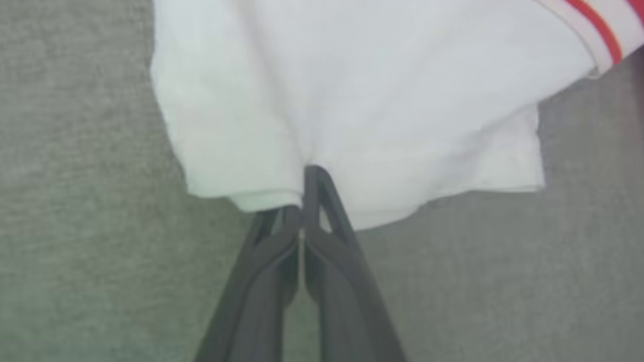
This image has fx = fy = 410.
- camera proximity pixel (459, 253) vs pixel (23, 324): pixel (23, 324)
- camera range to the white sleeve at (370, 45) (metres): 0.11
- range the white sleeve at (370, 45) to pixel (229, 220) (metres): 0.06
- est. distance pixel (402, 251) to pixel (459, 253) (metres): 0.02
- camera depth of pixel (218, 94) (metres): 0.10
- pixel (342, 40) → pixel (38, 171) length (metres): 0.09
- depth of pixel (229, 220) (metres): 0.11
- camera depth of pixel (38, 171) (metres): 0.10
